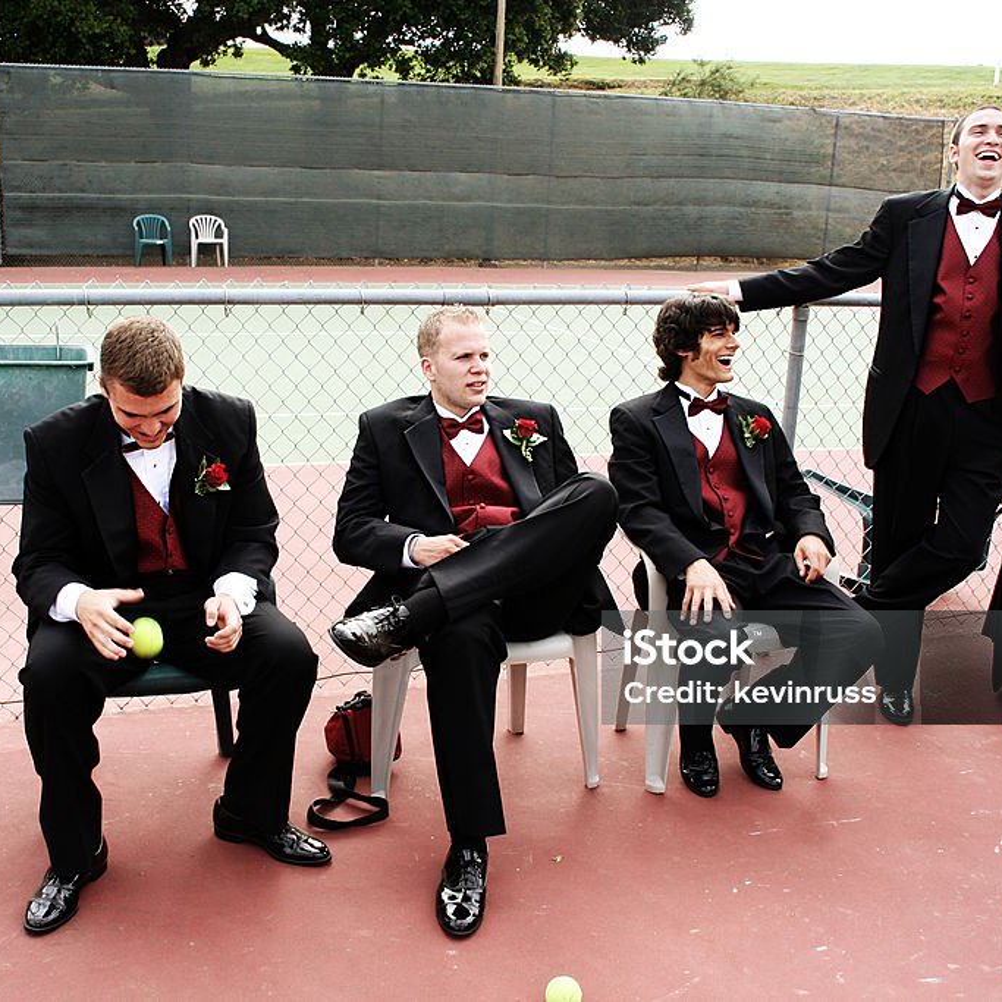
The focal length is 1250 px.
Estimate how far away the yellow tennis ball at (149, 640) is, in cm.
326.0
